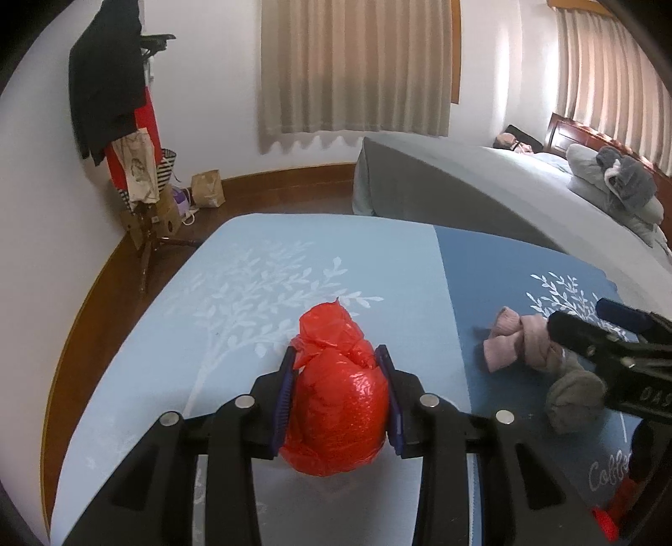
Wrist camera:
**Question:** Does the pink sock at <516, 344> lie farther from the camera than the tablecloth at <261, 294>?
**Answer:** No.

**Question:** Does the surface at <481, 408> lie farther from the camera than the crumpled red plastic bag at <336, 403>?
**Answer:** Yes.

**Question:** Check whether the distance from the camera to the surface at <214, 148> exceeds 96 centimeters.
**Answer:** Yes.

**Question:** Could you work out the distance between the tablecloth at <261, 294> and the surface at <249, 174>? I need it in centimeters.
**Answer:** Roughly 180.0 centimeters.

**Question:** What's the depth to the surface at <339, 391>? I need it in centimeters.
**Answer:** Roughly 8.2 centimeters.

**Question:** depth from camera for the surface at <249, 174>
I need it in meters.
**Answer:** Roughly 1.699 meters.

